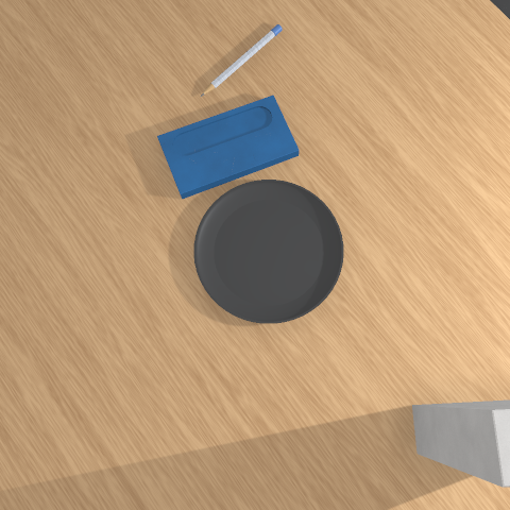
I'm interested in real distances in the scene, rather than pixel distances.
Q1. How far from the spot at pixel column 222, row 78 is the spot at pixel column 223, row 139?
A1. 8.5 centimeters

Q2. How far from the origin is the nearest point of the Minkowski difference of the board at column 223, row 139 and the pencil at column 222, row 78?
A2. 3.6 centimeters

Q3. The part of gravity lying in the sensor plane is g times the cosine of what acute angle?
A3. 75°

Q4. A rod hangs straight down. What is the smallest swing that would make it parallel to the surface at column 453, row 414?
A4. 0°

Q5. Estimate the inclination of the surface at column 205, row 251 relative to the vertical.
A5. 70°

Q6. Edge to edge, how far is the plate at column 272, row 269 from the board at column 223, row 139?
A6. 1.3 centimeters

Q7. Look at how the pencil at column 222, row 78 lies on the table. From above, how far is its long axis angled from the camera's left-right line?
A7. 46°

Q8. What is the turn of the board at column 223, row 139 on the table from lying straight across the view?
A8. 22°

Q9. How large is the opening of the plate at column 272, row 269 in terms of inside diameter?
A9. 16.2 centimeters

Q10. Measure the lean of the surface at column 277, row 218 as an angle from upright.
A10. 90°

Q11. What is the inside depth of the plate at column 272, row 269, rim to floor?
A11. 1.0 centimeters

